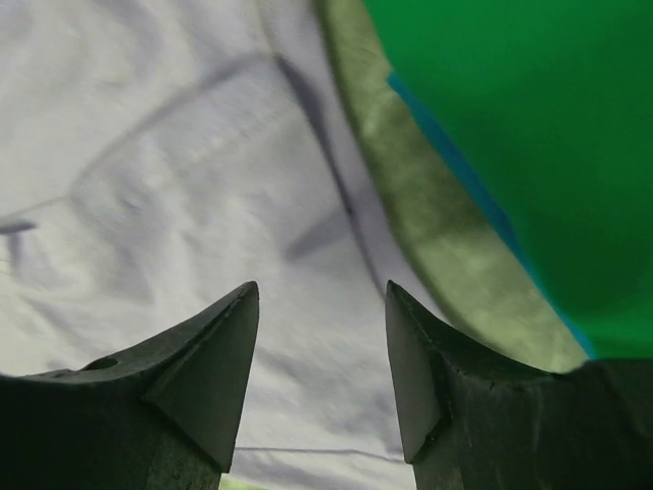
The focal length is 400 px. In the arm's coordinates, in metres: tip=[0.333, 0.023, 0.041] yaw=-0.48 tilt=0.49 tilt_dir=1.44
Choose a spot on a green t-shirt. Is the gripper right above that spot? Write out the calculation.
Green t-shirt: pixel (510, 112)
Going straight down, the gripper lands at: (335, 257)
Gap right in the image ~ 0.050 m
Gap up in the image ~ 0.068 m
Image right, in the arm's axes = (cos(yaw), sin(yaw)) = (cos(-0.48), sin(-0.48)) = (0.887, -0.462)
Image up, in the arm's axes = (-sin(yaw), cos(yaw)) = (0.462, 0.887)
Move = gap right * image right + gap up * image up = 0.050 * (0.887, -0.462) + 0.068 * (0.462, 0.887) = (0.076, 0.037) m
New position = tip + move = (0.333, 0.023) + (0.076, 0.037) = (0.409, 0.060) m
Distance to move = sqrt(0.076**2 + 0.037**2) = 0.085 m
Lined up (within 0.02 m)? 0.085 >= 0.02, so no
